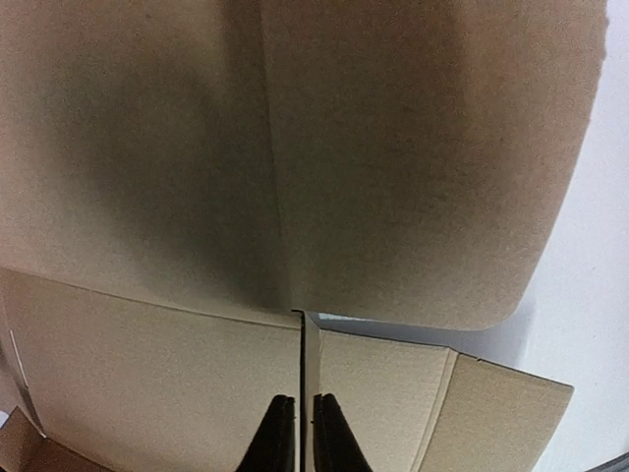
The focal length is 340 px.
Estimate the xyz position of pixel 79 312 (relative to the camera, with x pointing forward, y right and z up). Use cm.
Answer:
(18.1, -14.8, -4.9)

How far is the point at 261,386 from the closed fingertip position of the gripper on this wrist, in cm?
8.5

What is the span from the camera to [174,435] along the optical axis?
0.617ft

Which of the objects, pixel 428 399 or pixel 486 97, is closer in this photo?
pixel 486 97

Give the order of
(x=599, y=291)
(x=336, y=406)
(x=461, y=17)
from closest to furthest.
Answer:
(x=461, y=17) < (x=336, y=406) < (x=599, y=291)

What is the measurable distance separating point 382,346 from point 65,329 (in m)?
0.208

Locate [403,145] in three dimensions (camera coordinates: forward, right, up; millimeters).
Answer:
(75, 22, 21)

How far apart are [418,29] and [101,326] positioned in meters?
0.218

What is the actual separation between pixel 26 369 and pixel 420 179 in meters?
0.330

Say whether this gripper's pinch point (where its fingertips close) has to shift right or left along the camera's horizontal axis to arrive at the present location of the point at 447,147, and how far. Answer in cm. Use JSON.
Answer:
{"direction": "right", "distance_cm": 3.3}

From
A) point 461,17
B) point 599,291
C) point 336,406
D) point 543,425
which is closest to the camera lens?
point 461,17

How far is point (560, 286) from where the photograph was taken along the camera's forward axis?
5.52 inches

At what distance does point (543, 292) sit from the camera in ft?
0.466

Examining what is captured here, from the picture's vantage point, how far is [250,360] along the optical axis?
168 millimetres

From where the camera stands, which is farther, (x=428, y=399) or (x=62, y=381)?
(x=62, y=381)

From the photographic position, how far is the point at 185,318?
0.557 feet

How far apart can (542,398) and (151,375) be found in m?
0.210

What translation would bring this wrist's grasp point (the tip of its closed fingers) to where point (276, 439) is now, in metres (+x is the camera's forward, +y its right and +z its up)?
(-0.024, -0.007, 0.005)

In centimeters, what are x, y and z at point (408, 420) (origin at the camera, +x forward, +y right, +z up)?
(15.4, 5.3, -9.6)

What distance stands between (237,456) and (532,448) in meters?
0.171

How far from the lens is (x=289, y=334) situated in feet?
0.529

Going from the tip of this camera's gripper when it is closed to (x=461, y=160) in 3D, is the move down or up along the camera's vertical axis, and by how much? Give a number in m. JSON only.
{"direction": "up", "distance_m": 0.070}

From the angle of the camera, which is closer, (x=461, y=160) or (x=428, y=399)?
(x=461, y=160)

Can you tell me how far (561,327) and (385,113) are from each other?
0.524 feet

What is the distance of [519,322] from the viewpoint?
0.146 metres

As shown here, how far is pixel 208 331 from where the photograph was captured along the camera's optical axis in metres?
0.169

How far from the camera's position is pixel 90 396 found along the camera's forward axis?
0.648 feet
